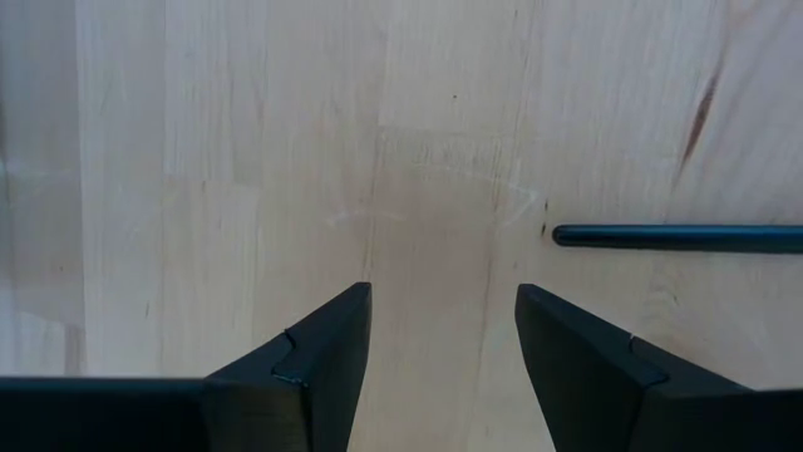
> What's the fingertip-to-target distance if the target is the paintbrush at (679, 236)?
74 millimeters
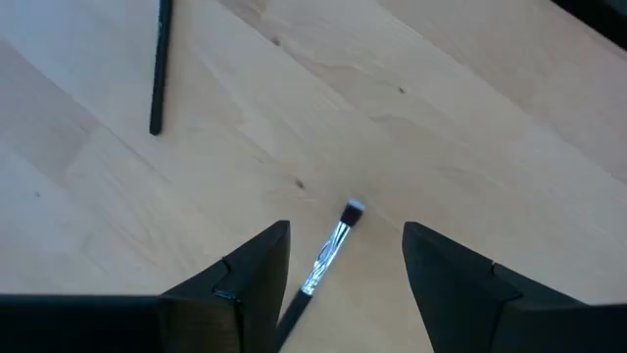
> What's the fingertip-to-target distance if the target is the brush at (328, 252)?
59 millimeters
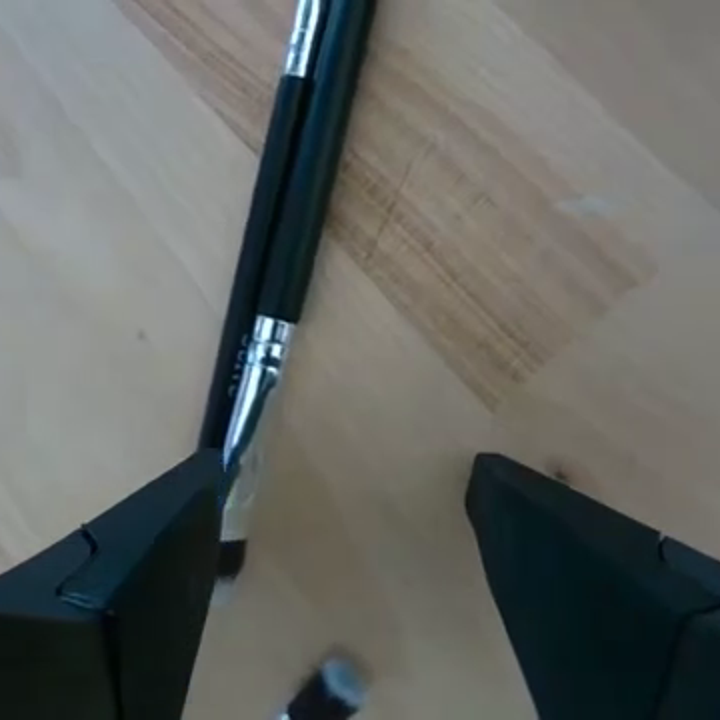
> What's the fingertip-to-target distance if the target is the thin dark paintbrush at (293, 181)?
51 millimeters
